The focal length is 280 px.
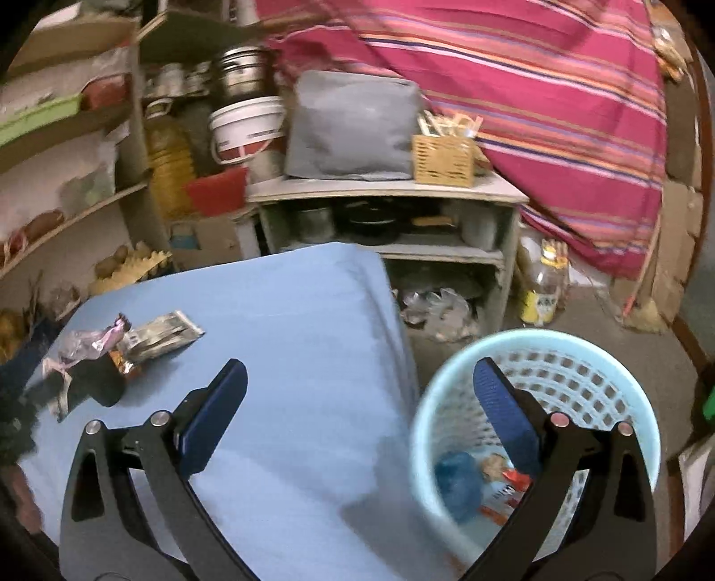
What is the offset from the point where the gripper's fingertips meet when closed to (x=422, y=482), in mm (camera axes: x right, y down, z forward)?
(42, 94, 16)

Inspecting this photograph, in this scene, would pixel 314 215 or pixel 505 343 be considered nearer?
pixel 505 343

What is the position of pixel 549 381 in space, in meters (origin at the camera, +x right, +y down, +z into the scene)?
(0.234, 0.118, 0.262)

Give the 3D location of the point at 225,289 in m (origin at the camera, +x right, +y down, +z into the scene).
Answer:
(-0.225, 0.008, 0.432)

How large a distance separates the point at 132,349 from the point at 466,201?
2.831ft

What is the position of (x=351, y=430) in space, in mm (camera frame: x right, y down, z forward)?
(-4, 122, 209)

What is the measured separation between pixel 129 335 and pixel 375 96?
2.571 feet

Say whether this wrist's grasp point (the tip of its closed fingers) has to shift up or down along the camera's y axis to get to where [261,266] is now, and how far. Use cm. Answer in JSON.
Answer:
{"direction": "up", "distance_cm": 7.0}

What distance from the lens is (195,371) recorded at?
0.279 metres

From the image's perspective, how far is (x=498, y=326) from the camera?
80.4cm

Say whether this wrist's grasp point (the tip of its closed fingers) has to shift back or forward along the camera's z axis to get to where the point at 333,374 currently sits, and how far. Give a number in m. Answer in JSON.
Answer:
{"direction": "forward", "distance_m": 0.136}

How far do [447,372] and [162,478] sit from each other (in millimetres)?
226

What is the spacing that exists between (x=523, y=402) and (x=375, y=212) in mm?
810

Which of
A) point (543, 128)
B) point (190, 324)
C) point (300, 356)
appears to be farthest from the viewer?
point (543, 128)

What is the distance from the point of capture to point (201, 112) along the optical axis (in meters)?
0.899

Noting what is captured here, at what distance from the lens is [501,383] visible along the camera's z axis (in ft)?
0.273

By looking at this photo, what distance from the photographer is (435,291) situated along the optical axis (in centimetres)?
94.3

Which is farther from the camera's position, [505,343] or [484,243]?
[484,243]

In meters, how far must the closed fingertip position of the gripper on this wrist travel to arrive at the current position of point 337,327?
0.200

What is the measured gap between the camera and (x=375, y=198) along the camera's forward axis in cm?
87.1

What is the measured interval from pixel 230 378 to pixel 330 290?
12.23 inches

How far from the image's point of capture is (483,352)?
0.817 feet

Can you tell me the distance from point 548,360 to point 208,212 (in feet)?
3.094

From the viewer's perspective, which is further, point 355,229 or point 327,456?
point 355,229

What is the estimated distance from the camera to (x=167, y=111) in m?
0.746

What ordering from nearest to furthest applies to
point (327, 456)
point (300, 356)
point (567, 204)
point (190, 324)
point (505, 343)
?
point (327, 456), point (505, 343), point (300, 356), point (190, 324), point (567, 204)

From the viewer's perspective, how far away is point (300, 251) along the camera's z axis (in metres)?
0.521
